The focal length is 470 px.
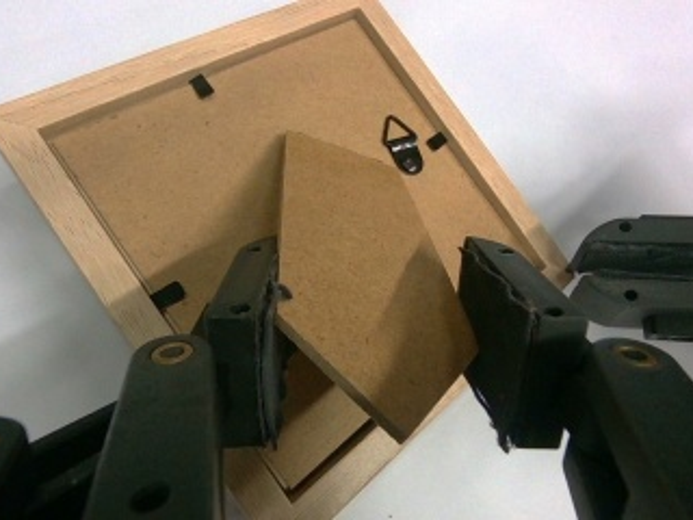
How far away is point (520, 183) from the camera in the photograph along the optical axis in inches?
7.87

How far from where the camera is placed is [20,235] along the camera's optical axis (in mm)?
125

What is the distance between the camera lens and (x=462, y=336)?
0.275 feet

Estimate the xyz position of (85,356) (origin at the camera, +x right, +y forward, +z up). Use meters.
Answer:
(-0.070, 0.123, -0.026)

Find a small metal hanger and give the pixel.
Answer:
(401,135)

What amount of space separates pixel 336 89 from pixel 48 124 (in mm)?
79

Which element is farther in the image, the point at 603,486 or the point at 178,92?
the point at 178,92

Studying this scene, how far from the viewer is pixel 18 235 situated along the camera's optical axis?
125mm

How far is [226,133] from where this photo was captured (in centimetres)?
12.6

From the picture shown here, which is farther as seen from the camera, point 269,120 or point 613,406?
point 269,120

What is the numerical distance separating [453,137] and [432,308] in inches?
3.30

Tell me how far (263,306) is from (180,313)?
0.049m

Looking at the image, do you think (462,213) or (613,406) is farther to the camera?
(462,213)

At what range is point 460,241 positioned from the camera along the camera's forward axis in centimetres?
14.4

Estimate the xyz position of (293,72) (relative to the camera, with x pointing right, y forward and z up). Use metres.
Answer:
(-0.016, 0.139, 0.056)

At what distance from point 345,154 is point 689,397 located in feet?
0.301

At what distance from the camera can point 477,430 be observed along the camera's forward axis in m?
0.160

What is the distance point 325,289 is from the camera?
0.078 metres
